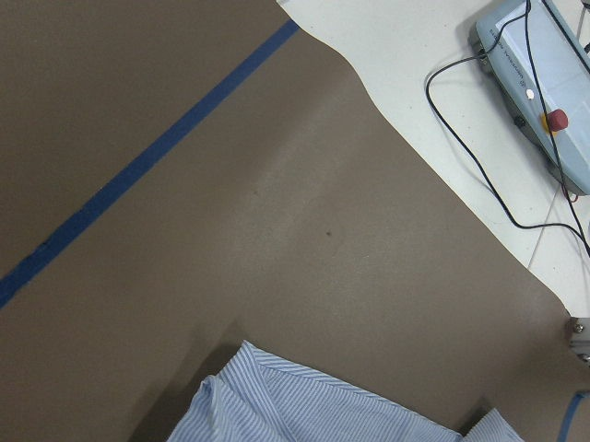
Q: What's the distance to the spot at <460, 228> from the camera position, in inches? Format: JSON
A: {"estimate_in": 14.2}
Q: How much distance separates the camera from the spot at <452, 93>, in inches? Format: JSON
A: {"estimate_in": 22.2}
Q: Which is closer: the spot at <100, 91>, the spot at <427, 378>? Format: JSON
A: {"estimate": "spot at <100, 91>"}
